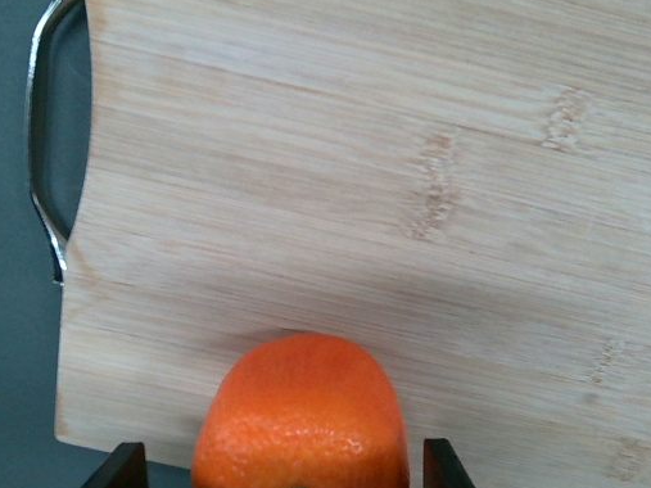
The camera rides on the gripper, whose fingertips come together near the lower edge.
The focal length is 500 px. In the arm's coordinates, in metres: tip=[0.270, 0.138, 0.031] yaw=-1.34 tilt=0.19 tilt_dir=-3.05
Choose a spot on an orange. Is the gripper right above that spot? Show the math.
Orange: at (301, 448)
Where the gripper would land: (287, 474)
Offset right in the image ≈ 0.008 m
Offset up in the image ≈ 0.028 m
Image right, in the arm's axes = (cos(yaw), sin(yaw)) = (cos(-1.34), sin(-1.34)) = (0.229, -0.973)
Image up, in the arm's axes = (-sin(yaw), cos(yaw)) = (0.973, 0.229)
Move = offset right × image right + offset up × image up = 0.008 × (0.229, -0.973) + 0.028 × (0.973, 0.229) = (0.029, -0.001) m
New position = tip + move = (0.270, 0.138) + (0.029, -0.001) = (0.299, 0.137) m
Distance to move = √(0.029² + (-0.001)²) = 0.029 m
Lined up (within 0.02 m)? 0.029 ≥ 0.02, so no
